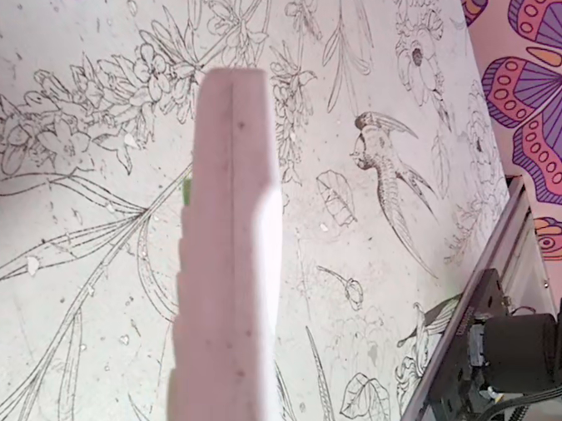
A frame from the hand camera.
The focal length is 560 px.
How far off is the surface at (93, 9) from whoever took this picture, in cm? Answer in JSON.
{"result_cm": 23.7}
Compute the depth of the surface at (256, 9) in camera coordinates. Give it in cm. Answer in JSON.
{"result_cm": 33.4}
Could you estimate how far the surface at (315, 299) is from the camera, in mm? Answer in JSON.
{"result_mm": 331}
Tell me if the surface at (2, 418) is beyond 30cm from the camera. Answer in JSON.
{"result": false}
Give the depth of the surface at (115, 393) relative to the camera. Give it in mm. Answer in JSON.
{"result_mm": 207}
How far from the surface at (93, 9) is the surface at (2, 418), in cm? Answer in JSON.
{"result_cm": 15.5}
